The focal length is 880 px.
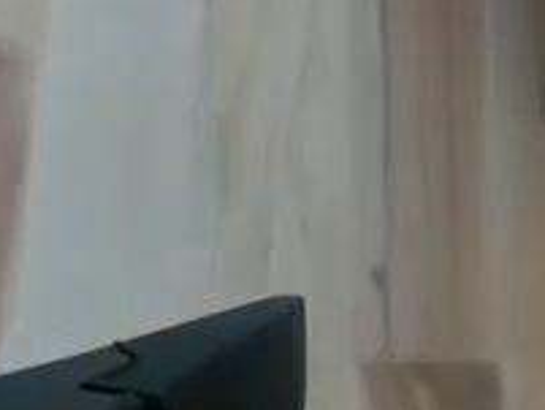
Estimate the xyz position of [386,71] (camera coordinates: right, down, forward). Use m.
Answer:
(0.035, -0.040, 0.265)

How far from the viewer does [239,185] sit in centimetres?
24.8

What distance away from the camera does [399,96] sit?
26.3 centimetres

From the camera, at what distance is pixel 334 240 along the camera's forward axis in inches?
9.71

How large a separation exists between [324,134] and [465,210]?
4.7 cm

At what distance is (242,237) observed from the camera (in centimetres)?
24.4

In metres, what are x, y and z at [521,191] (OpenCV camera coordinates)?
(0.076, -0.004, 0.259)

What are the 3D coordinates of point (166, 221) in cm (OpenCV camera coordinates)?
(-2.7, 0.4, 24.2)

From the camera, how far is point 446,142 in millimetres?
260

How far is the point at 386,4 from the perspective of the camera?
27.2 centimetres

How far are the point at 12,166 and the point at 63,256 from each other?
2.8 centimetres

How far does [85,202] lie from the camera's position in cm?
24.1

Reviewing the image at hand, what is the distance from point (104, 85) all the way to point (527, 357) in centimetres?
14.1

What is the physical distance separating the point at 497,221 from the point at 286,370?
175 mm

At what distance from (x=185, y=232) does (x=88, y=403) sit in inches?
7.02

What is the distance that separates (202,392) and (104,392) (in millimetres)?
11

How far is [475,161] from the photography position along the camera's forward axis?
26.0cm

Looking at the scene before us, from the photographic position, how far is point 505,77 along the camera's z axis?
0.886ft
